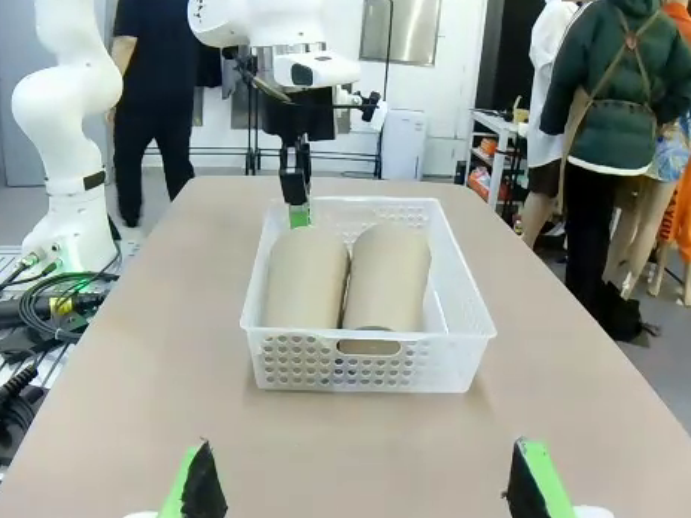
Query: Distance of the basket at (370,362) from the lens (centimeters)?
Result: Roughly 44.7 cm
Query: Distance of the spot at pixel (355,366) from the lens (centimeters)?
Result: Roughly 45.0 cm
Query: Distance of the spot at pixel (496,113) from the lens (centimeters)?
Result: Roughly 330.4 cm
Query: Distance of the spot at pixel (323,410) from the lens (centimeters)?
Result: Roughly 44.7 cm
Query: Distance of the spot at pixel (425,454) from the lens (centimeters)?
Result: Roughly 40.2 cm
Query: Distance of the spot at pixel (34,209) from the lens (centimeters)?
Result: Roughly 329.1 cm
